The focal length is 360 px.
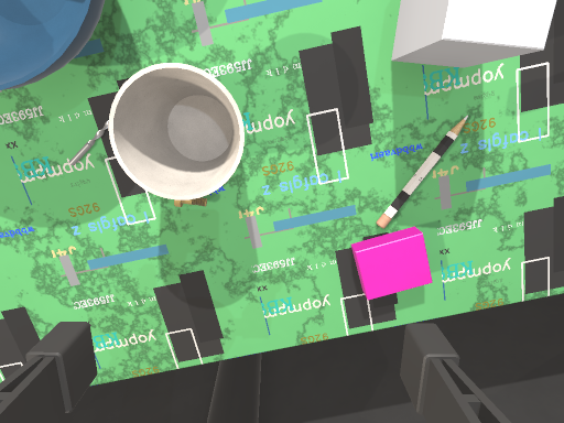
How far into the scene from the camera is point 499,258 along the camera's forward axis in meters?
0.356

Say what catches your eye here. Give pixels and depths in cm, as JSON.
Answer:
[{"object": "box", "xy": [392, 262], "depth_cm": 33.1}, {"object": "bolt", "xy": [195, 202], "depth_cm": 32.2}, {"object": "pencil", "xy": [420, 174], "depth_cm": 32.1}, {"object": "cup", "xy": [176, 131], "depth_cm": 31.1}]

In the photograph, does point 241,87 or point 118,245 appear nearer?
point 241,87

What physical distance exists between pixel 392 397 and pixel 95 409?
60.5 cm

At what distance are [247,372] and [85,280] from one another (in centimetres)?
44.0

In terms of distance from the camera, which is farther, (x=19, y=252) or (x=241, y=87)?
(x=19, y=252)

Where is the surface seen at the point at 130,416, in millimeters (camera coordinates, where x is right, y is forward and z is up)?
(-300, 706, -406)

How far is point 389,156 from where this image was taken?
325mm

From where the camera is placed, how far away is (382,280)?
1.101 feet

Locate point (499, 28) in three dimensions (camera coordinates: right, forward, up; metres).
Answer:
(0.128, 0.210, 0.108)

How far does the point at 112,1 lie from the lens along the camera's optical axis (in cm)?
28.6

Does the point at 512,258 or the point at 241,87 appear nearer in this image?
the point at 241,87

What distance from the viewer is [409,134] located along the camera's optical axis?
12.61 inches

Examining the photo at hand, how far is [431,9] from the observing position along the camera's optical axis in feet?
0.754

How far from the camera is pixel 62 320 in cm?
36.3

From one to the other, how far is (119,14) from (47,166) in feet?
0.479

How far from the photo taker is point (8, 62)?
0.902 feet

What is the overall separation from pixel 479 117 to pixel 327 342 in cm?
61.4
